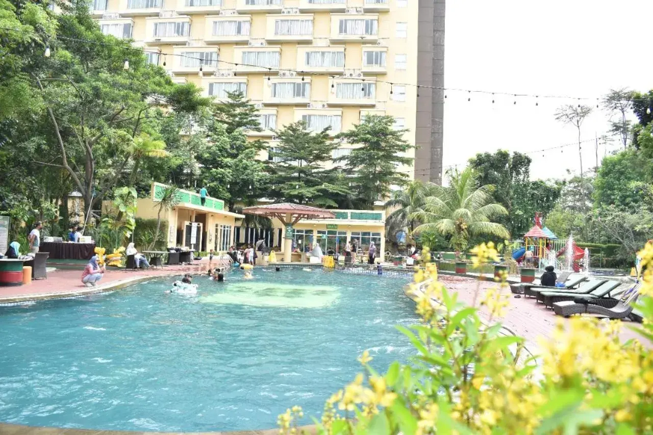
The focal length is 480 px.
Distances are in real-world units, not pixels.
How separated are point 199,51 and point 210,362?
42.4 meters

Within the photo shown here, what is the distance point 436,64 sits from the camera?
5178 centimetres

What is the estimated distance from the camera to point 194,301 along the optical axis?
13.4m

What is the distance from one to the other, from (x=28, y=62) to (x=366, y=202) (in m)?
25.8

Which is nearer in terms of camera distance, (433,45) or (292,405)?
(292,405)

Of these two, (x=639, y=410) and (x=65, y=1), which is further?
(x=65, y=1)

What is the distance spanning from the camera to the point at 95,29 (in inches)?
874

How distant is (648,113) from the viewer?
1625 cm

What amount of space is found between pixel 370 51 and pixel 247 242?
20.1 metres

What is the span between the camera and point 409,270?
26625 mm

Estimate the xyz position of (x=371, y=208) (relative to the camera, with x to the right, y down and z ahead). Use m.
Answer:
(3.54, -0.69, 38.28)

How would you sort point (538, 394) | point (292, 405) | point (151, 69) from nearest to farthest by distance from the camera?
point (538, 394) < point (292, 405) < point (151, 69)

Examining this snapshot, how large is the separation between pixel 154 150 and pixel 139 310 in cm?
1234

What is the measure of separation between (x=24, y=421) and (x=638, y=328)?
18.8 ft

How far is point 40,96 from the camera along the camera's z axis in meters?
16.3

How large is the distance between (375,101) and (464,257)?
781 inches

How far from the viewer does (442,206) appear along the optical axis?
3070cm

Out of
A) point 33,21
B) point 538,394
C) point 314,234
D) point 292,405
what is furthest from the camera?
point 314,234

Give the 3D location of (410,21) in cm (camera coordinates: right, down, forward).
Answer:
(763, -1775, 4359)

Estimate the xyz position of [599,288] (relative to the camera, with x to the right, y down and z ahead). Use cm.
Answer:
(640, 167, 1130)

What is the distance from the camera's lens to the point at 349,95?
42.9 metres

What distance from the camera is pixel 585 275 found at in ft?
46.2
